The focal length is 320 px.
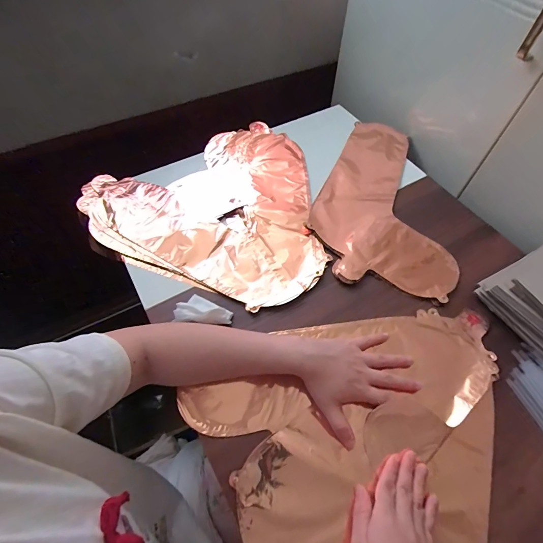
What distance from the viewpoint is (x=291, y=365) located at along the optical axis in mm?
381

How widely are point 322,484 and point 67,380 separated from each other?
0.936ft

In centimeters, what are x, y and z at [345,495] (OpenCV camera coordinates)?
(8.2, 24.6, 34.7)

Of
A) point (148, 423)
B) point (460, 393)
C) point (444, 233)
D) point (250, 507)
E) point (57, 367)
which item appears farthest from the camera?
point (148, 423)

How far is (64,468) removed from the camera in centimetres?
25.2

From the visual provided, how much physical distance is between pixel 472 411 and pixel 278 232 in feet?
1.197

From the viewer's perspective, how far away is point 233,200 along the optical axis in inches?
22.50

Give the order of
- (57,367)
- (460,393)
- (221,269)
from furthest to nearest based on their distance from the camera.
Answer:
1. (221,269)
2. (460,393)
3. (57,367)

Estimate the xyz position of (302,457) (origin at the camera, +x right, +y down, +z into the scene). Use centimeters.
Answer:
(3.6, 21.5, 36.6)

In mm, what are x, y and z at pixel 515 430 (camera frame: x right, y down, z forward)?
(294, 192, 382)

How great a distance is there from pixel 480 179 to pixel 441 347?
1.111 ft

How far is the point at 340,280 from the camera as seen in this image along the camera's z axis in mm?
488

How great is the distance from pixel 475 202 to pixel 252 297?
1.485ft

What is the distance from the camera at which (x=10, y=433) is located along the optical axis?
0.706 ft

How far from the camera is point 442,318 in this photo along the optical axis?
457 mm

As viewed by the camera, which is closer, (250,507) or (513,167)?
(250,507)

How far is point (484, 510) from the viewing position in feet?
1.121

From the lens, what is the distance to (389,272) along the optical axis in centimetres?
49.6

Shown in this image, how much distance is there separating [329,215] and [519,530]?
0.460 m

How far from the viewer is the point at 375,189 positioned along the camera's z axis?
59.9cm

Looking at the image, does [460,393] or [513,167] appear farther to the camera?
[513,167]

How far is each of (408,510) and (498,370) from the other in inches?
8.44

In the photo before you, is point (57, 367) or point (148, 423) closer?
point (57, 367)
